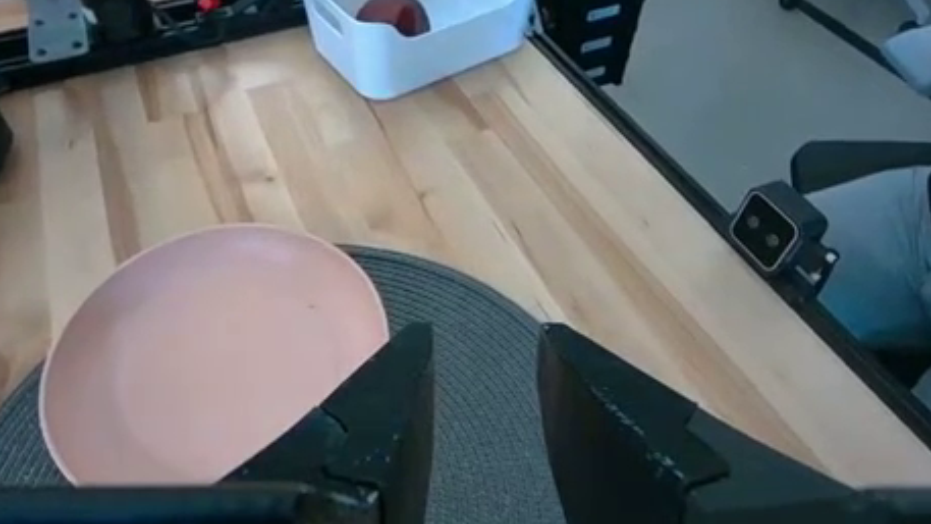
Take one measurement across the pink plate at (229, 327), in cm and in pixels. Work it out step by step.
True span ≈ 19.7 cm
Edge pixels: (59, 466), (331, 245)
Span in the image = √((331 − 59)² + (466 − 245)²) = 350 px
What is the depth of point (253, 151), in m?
0.540
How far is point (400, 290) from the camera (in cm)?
44.4
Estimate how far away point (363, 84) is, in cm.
57.6
